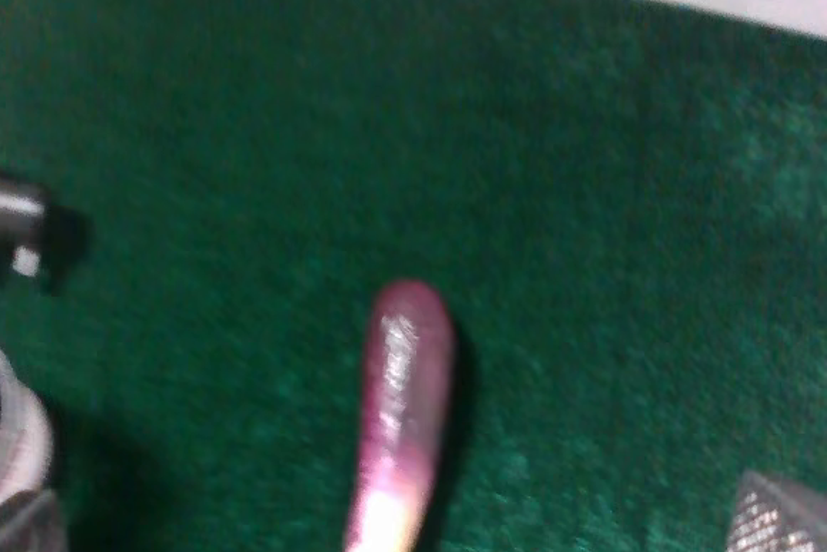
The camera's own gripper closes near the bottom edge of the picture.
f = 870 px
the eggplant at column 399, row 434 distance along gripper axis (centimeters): 24.6
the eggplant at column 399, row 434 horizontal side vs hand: right
